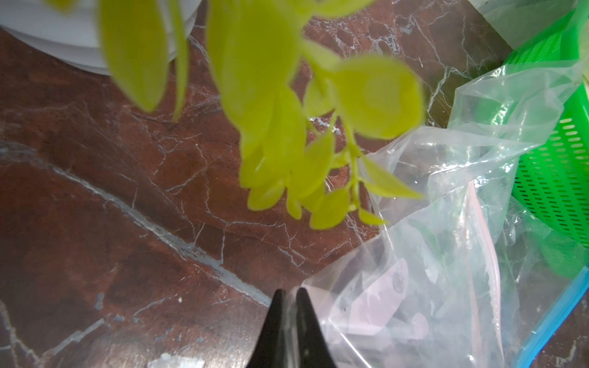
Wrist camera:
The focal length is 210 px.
From the camera, how far is pixel (80,203) (cm)?
11.3 centimetres
i need the depth for pixel (367,36)
(Unit: cm)
21.8 centimetres
I need to know which of pixel (272,342) and pixel (438,30) is farther from the camera.
pixel (438,30)
Which has the lower depth value, pixel (514,179) or pixel (217,164)?
pixel (217,164)
Determine whether pixel (198,22) is located at a distance greater than 20 centimetres from the camera. Answer yes or no.
no
